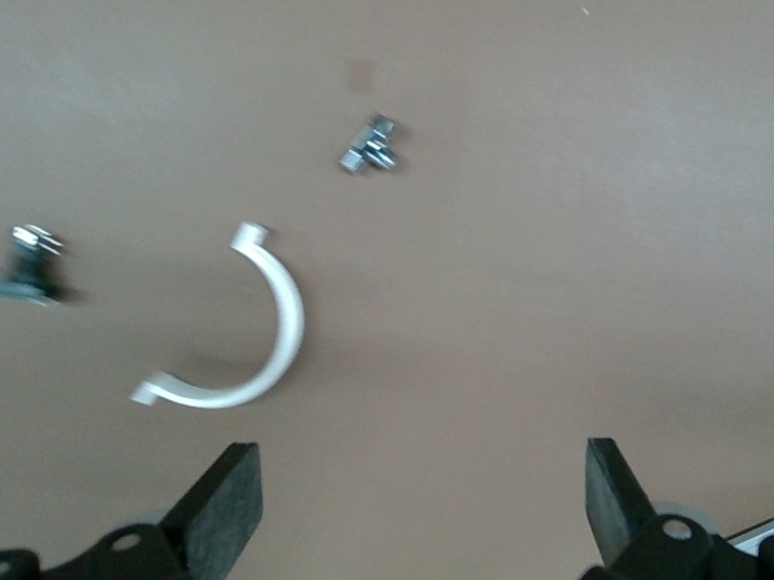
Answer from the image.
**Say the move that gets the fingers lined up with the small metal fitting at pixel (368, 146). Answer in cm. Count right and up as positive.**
(-7.3, 12.1)

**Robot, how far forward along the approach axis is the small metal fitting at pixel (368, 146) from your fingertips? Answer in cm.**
34.6

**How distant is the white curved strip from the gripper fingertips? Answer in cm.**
43.6

